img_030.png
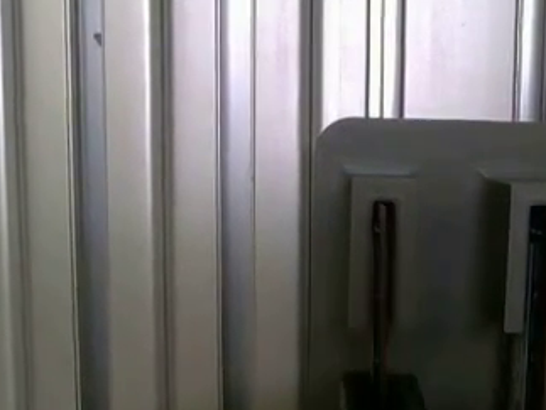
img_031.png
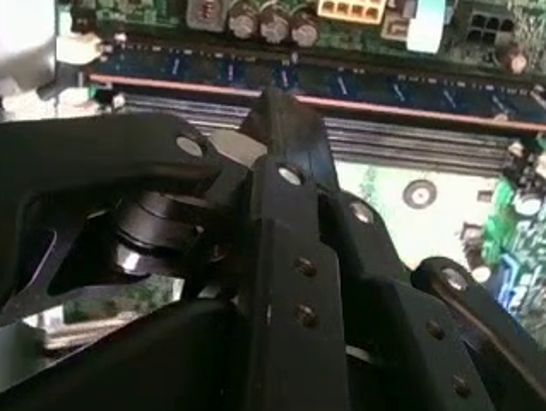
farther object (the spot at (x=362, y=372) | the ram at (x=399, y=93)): The ram at (x=399, y=93)
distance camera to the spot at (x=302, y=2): 7.6 inches
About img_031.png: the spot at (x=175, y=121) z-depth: 4.6 inches
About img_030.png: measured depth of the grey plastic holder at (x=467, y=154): 6.5 inches
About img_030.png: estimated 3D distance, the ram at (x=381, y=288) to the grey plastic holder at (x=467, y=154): 1.7 inches
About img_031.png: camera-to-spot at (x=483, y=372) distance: 4.2 inches
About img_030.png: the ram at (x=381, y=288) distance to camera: 6.1 inches
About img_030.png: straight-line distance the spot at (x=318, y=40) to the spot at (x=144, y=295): 3.3 inches
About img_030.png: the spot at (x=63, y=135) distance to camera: 7.2 inches
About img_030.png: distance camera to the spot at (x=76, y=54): 7.2 inches
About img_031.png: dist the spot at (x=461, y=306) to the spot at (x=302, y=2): 4.5 inches
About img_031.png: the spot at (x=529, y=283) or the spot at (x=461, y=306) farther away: The spot at (x=529, y=283)
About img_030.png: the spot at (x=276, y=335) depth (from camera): 7.2 inches
